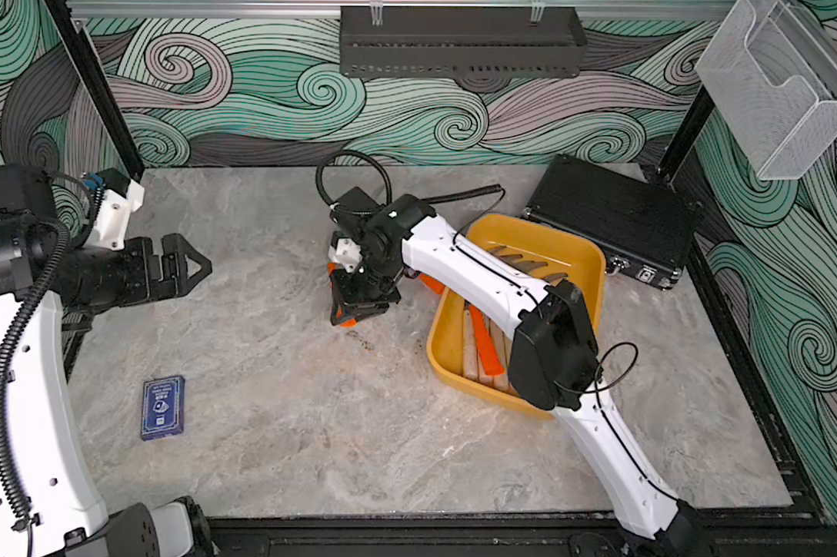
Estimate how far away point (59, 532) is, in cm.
36.8
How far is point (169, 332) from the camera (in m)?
0.98
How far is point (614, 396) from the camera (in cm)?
90.8
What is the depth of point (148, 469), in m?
0.83
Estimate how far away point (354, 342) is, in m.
0.97
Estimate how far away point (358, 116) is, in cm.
117.5
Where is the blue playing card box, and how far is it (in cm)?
(163, 399), 88.0 cm
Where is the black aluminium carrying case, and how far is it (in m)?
(628, 208), 1.102 m
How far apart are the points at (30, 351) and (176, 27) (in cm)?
77.3
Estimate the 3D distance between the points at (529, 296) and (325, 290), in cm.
50.5
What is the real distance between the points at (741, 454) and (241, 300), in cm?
84.8
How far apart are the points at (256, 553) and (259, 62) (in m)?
0.82
